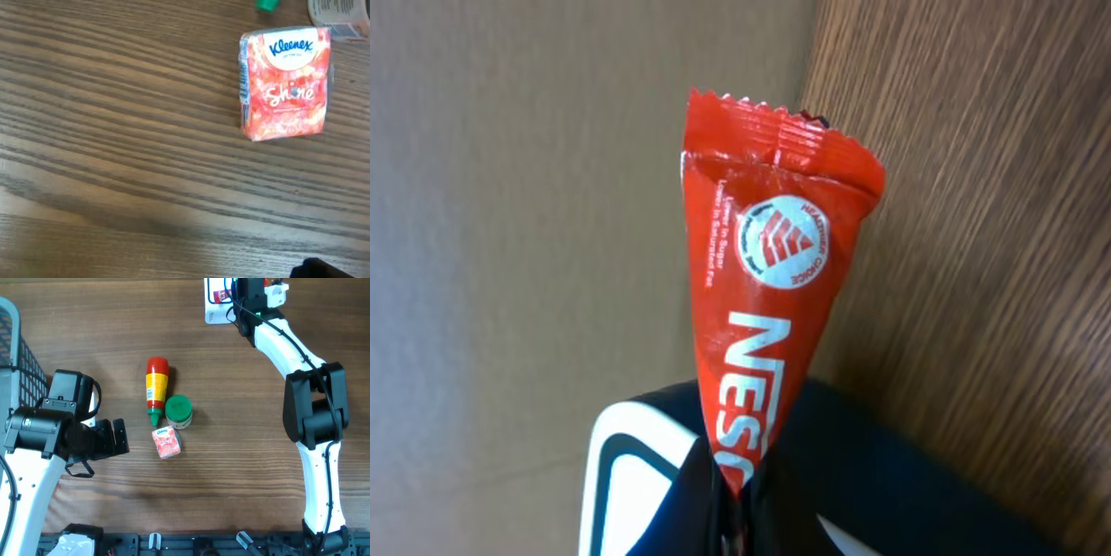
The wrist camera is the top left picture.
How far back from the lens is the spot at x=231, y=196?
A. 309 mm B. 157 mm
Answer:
A
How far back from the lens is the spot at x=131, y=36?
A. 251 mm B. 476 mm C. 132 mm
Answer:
A
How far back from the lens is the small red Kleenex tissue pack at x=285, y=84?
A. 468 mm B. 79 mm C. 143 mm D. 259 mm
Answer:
D
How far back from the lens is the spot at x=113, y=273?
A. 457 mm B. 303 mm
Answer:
B
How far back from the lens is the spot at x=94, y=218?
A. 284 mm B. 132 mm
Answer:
A
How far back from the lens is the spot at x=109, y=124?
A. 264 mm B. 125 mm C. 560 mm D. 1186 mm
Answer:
A
